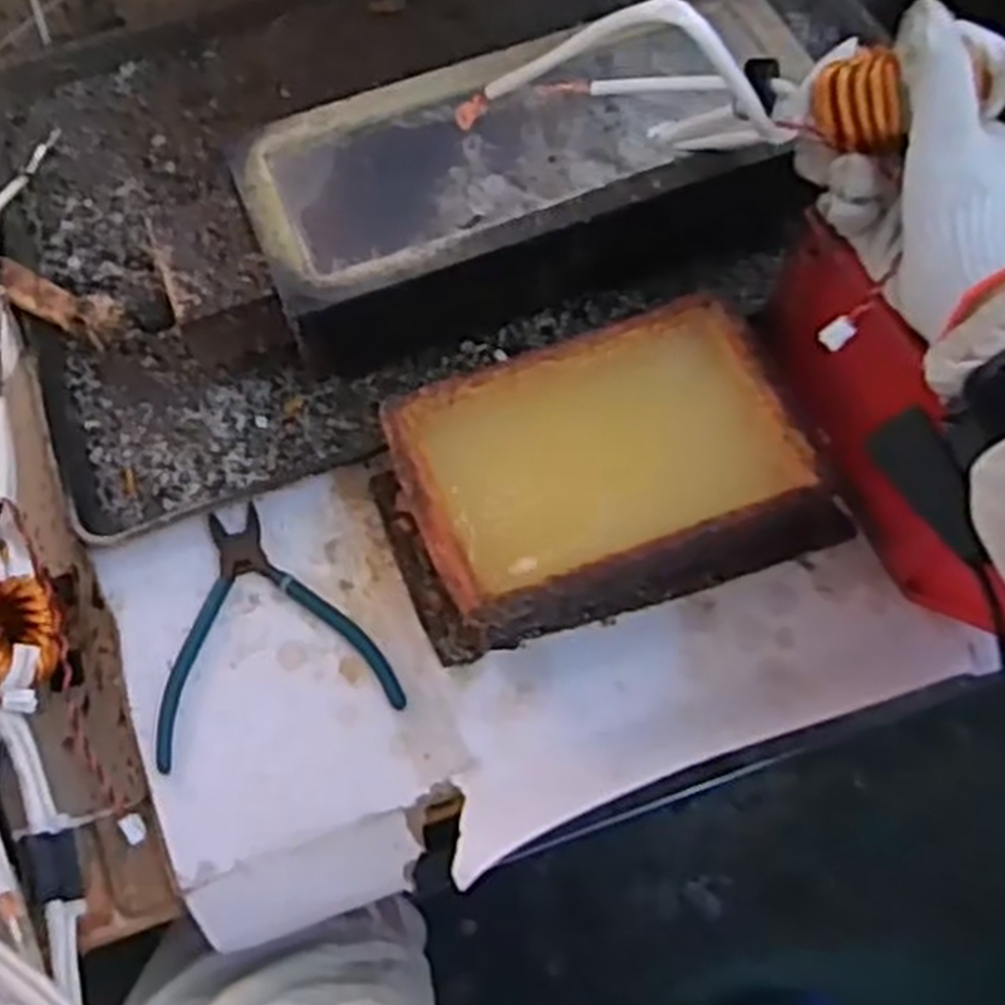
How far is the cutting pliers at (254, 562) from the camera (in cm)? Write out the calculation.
Opposite edges: (251, 505), (163, 776)
Actual size across the line of sight ~ 15.2 cm
Size in the image = sqrt((251 - 163)**2 + (776 - 505)**2) = 285 px
Focal length ~ 1070 px
Depth = focal length * actual size / size in the image = 1070 * 15.2 / 285 = 57.1 cm
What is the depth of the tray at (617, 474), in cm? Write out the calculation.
Opposite edges: (387, 535), (790, 400)
Actual size across the line of sight ~ 22.5 cm
Size in the image = sqrt((790 - 387)**2 + (535 - 400)**2) = 425 px
Depth = focal length * actual size / size in the image = 1070 * 22.5 / 425 = 56.6 cm
